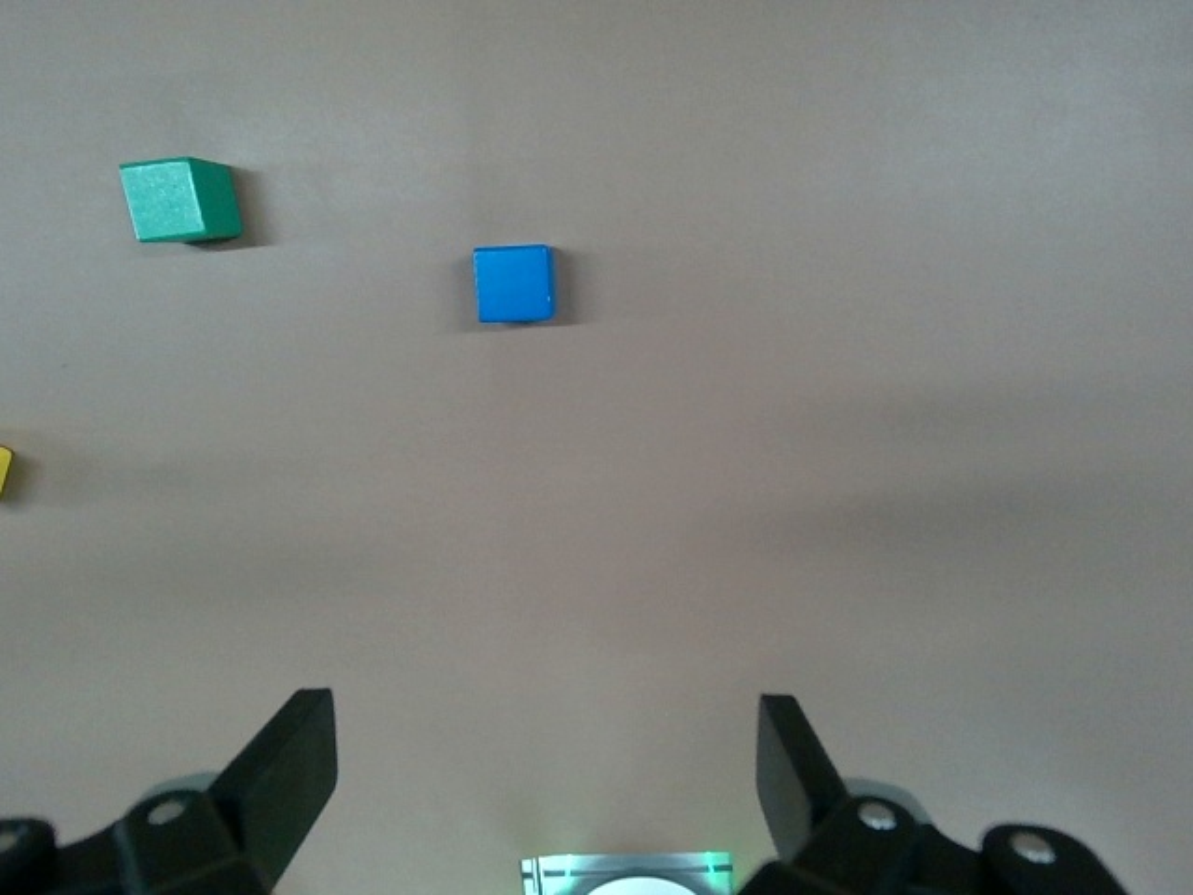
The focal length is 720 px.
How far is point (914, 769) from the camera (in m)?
0.636
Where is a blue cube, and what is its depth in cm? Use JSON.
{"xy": [515, 275], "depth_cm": 48.8}
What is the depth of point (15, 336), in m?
0.550
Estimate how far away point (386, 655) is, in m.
0.617
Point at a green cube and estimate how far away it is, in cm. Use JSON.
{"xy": [179, 200], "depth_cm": 47.7}
